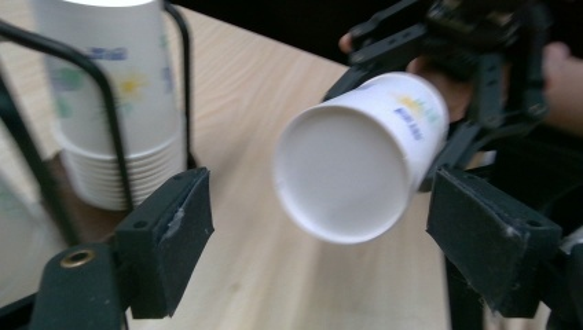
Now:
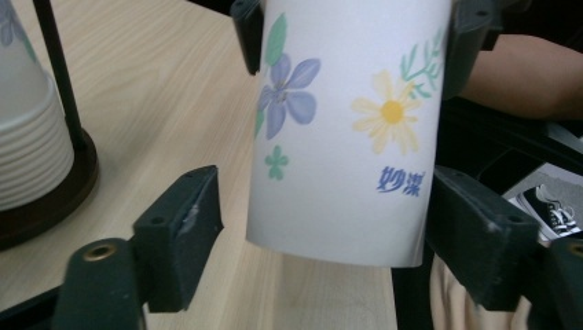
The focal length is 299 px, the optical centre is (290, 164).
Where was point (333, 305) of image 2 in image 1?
[390, 316]
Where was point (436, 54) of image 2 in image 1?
moved
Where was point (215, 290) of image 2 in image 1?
[290, 289]
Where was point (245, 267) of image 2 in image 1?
[314, 273]
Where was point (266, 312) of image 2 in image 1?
[331, 313]
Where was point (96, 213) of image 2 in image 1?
hidden
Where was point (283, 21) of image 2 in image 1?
moved
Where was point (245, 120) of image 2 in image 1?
hidden
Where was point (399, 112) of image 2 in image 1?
moved
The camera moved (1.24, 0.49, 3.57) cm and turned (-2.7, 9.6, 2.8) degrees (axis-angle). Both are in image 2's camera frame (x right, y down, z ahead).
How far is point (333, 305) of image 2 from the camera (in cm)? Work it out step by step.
Same point in image 1: (390, 316)
Lens distortion: small
With the camera's turn undone = (390, 316) rotated by (2.7, -9.6, -2.8) degrees = (342, 289)
Disparity in y = 289 - 305 = -16 px
Pixels from centre = 289 - 164 = 125 px
Depth = (focal length · move down - pixels from centre · move ahead) / disparity = (299 · 0.49 - 125 · 3.57) / (-16) = (146.51 - 446.25) / (-16) = -299.74 / (-16) = 18.7 cm
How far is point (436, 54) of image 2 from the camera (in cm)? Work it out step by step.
Same point in image 1: it moved, so can't triangulate
Estimated depth ≈ 8.7 cm
